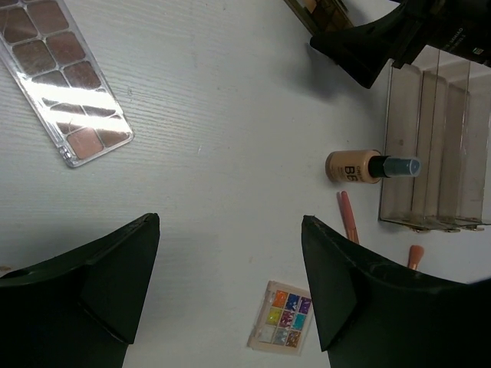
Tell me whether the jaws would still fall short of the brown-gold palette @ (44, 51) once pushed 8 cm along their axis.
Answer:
Yes
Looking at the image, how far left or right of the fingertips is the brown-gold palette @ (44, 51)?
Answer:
Left by 13.0 cm
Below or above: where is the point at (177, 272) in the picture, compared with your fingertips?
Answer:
Below
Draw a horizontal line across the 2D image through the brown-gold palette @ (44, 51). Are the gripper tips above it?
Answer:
No
